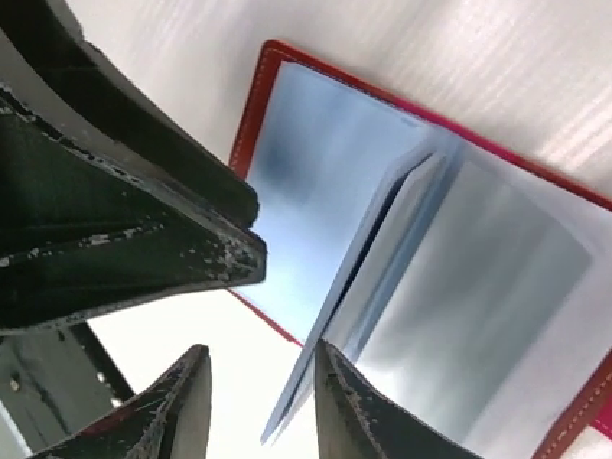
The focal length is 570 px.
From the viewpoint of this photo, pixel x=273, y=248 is 0.23 meters away.
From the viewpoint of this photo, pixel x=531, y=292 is 0.17 meters away.
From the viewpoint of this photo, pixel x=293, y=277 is 0.22 meters away.
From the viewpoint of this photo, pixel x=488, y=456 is 0.19 meters away.
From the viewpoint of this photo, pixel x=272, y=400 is 0.25 meters away.
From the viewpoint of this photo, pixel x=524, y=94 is 0.17 meters away.
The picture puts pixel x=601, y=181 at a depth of 0.16 meters.
